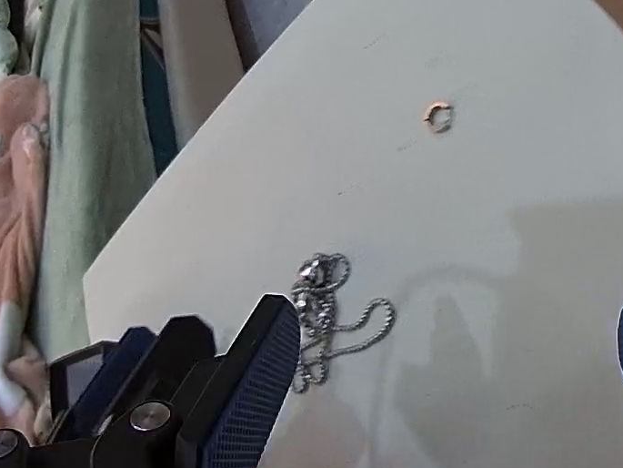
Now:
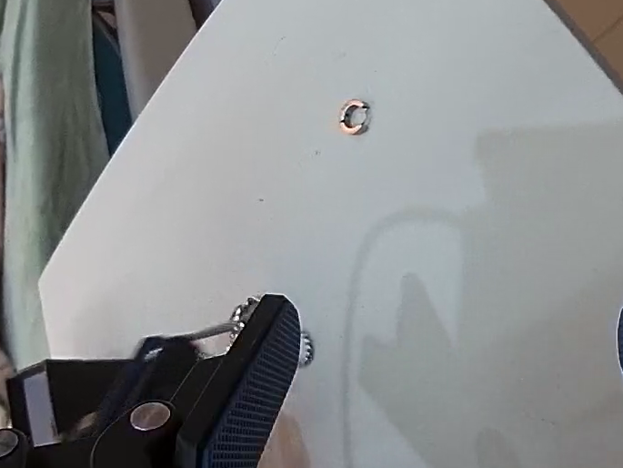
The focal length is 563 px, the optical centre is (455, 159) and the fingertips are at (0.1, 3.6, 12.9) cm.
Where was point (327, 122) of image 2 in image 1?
[412, 120]
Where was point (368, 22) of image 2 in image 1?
[453, 35]
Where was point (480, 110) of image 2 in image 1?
[559, 115]
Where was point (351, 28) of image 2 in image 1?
[436, 40]
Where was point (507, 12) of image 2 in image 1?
[581, 33]
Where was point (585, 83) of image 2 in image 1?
out of view
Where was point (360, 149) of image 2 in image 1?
[445, 147]
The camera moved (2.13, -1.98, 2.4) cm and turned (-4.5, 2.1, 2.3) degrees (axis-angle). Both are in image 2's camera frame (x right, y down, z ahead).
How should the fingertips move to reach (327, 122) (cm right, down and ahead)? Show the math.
Same point in image 1: (412, 120)
Lens distortion: small
Without the rotation = (412, 120) rotated by (4.5, -2.1, -2.3) degrees = (388, 77)
Parallax in x = 388 - 327 = 61 px
Pixels from centre = 388 - 455 = -67 px
Depth = (focal length * move right - pixels from centre * move ahead) / parallax = (563 * 2.13 - (-67) * 2.4) / 61 = (1199.19 - (-160.8)) / 61 = 1359.99 / 61 = 22.3 cm
Right of the camera = (x - centre x) * depth / focal length = (327 - 455) * 22.3 / 563 = -5.1 cm
Down from the camera = (y - centre y) * depth / focal length = (122 - 159) * 22.3 / 563 = -1.5 cm
From the fingertips = (right, down, depth) - fingertips = (-5.1, -1.5, 22.3) - (0.1, 3.6, 12.9) = (-5.2, -5.1, 9.4) cm
If I closed now, would that point be between the fingertips? no
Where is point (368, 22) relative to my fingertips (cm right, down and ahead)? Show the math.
Same point in image 1: (453, 35)
Lens distortion: small
Without the rotation = (453, 35) rotated by (4.5, -2.1, -2.3) degrees = (426, -12)
Parallax in x = 426 - 368 = 58 px
Pixels from centre = 426 - 455 = -29 px
Depth = (focal length * move right - pixels from centre * move ahead) / parallax = (563 * 2.13 - (-29) * 2.4) / 58 = (1199.19 - (-69.6)) / 58 = 1268.79 / 58 = 21.9 cm
Right of the camera: about -3.5 cm
Down from the camera: about -5.5 cm
From the fingertips = (right, down, depth) - fingertips = (-3.5, -5.5, 21.9) - (0.1, 3.6, 12.9) = (-3.6, -9.1, 9.0) cm
If I closed now, would that point be between the fingertips? no
